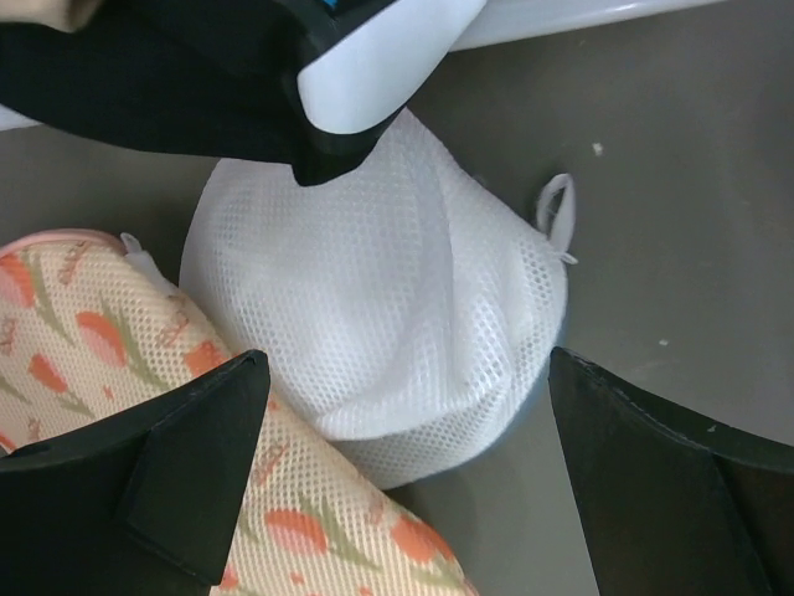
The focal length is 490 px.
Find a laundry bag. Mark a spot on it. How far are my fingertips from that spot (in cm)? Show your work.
Where the fingertips would meet: at (406, 361), depth ~ 14.9 cm
Laundry bag: at (401, 301), depth ~ 19.5 cm
Forward = object depth - fingertip depth = 19.5 - 14.9 = 4.6 cm
Right of the fingertips ~ -0.2 cm
Down from the fingertips ~ -1.8 cm
Straight-line distance = sqrt(forward**2 + right**2 + down**2) = sqrt(4.6**2 + (-0.2)**2 + (-1.8)**2) = 4.9 cm
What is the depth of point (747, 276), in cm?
24.3
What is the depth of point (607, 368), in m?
0.26
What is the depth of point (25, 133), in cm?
26.4
